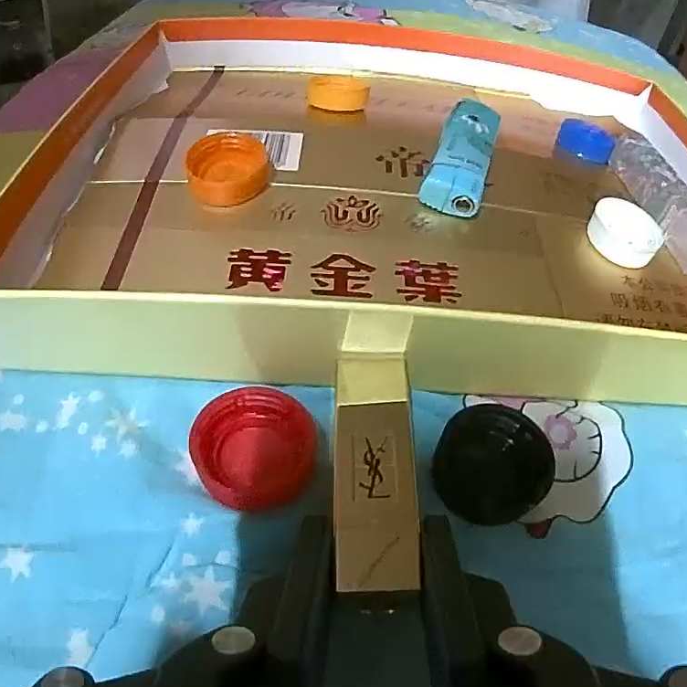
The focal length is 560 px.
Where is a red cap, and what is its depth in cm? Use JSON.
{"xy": [254, 447], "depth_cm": 13.1}
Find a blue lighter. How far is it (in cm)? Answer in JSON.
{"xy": [459, 161], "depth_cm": 20.0}
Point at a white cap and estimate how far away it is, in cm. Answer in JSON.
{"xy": [623, 226], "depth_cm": 19.7}
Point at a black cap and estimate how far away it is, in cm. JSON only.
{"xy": [491, 463], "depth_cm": 13.2}
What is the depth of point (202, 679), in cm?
6.8
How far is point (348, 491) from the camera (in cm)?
11.7
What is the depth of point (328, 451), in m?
0.138
